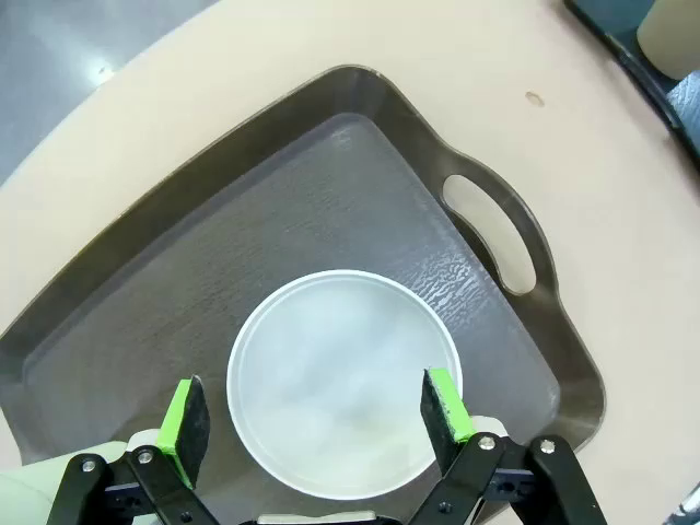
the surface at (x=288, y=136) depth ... 25.3 cm.
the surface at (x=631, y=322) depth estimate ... 23.0 cm.
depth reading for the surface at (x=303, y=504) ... 22.7 cm.
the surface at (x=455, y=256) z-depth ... 23.9 cm.
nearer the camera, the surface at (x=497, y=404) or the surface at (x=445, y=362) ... The surface at (x=445, y=362).
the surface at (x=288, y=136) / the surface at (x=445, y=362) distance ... 17.3 cm.
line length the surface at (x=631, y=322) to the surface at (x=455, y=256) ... 14.5 cm.
